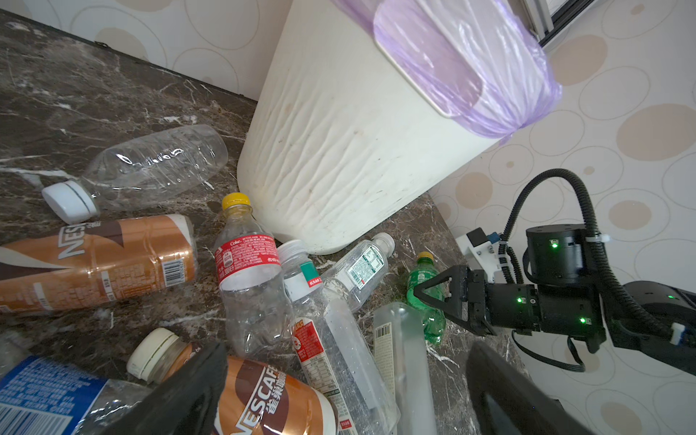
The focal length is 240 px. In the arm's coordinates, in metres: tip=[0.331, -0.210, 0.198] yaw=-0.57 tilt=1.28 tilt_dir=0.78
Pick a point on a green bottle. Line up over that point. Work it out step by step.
Green bottle: at (436, 322)
Where the gripper would land: (229, 404)
Offset right in the picture ≈ 0.281 m
Offset up in the picture ≈ 0.115 m
Picture right, in the arm's axes = (cos(yaw), sin(yaw)) = (cos(-0.57), sin(-0.57)) = (0.842, -0.540)
Picture up, in the arm's axes = (-sin(yaw), cos(yaw)) = (0.540, 0.842)
Move = offset right · picture right + offset up · picture up = 0.281 · (0.842, -0.540) + 0.115 · (0.540, 0.842) = (0.299, -0.055) m
Target = tip + move = (0.331, -0.210) + (0.299, -0.055) = (0.630, -0.265) m
Length of the move = √(0.299² + (-0.055)²) = 0.304 m
Lined up to begin with (within 0.02 m)? 0.304 ≥ 0.02, so no
